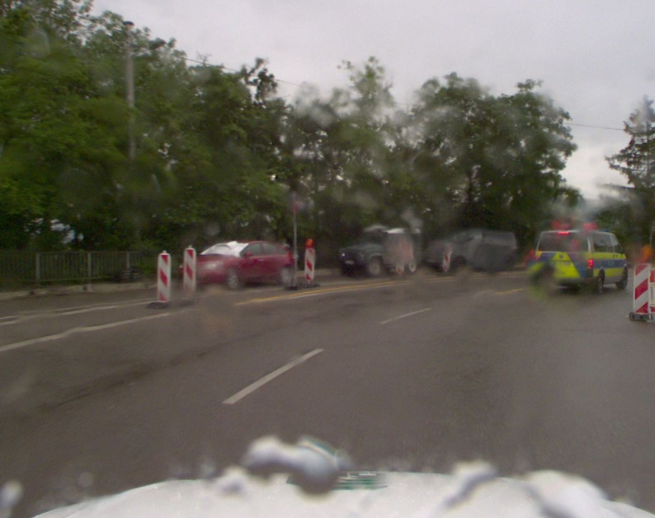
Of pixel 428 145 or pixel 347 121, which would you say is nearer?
pixel 347 121

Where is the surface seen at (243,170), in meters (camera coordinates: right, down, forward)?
(-3.40, -3.57, 24.59)

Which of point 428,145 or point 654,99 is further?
point 654,99

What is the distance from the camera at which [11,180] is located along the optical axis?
16.2 m

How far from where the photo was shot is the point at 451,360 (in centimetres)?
800

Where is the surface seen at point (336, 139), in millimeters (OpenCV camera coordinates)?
(428, -5839, 29940)

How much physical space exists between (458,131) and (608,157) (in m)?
23.0

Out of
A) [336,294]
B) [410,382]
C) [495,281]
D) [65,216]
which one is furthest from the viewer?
[495,281]

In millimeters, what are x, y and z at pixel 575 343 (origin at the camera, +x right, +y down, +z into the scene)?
(3823, 1284, 9475)

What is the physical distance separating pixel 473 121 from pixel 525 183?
4.38 meters

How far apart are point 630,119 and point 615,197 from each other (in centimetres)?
760

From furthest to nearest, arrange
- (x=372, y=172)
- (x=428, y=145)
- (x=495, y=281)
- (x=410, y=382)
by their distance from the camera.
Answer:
(x=428, y=145) → (x=372, y=172) → (x=495, y=281) → (x=410, y=382)

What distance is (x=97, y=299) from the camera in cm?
1506

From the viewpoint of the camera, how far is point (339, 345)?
9.04 meters

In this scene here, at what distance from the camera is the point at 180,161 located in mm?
25225

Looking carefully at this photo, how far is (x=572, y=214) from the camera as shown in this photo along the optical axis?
38066mm

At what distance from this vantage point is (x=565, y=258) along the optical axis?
18.2 meters

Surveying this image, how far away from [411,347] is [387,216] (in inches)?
1056

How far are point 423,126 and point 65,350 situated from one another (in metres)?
30.8

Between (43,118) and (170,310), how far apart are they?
885 centimetres

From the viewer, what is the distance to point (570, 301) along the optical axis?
53.9 feet

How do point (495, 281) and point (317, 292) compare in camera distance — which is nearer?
point (317, 292)

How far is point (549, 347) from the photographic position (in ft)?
29.8
